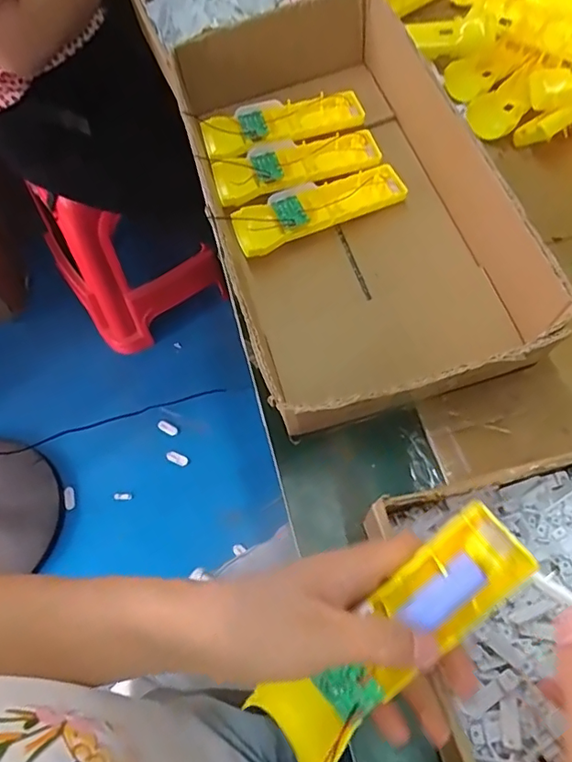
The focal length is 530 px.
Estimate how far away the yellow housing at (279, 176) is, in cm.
53.7
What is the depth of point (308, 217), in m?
0.494
